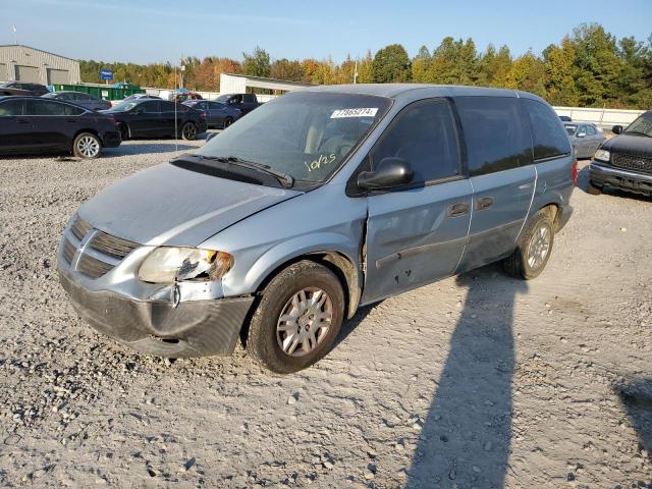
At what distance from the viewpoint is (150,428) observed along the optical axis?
9.21 ft

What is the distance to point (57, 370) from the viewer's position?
327cm

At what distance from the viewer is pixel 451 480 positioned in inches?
100

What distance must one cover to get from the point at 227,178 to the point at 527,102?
3313 mm

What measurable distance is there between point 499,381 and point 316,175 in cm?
189

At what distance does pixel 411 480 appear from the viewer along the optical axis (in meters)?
2.54

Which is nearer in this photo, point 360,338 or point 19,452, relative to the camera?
point 19,452

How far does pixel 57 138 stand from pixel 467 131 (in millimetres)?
10844

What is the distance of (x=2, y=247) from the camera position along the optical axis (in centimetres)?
545

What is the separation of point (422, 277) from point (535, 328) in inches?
45.9

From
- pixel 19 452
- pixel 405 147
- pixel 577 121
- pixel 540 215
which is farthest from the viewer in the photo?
pixel 577 121

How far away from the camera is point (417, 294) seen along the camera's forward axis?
487 centimetres

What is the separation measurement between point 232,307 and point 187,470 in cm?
87

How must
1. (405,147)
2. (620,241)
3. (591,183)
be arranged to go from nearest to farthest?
(405,147) < (620,241) < (591,183)

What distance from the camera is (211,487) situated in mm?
2420

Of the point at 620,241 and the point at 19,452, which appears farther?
the point at 620,241

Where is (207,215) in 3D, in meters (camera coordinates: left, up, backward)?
(0.71, 0.17, -3.03)

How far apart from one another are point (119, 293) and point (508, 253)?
3.74 metres

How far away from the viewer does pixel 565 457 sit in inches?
109

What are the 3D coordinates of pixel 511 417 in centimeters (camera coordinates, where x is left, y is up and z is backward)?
(-113, -105, -310)

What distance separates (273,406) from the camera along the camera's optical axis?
10.0ft

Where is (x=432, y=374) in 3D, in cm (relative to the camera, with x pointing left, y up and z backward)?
(-74, -90, -352)

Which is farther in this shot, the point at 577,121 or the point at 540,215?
the point at 577,121
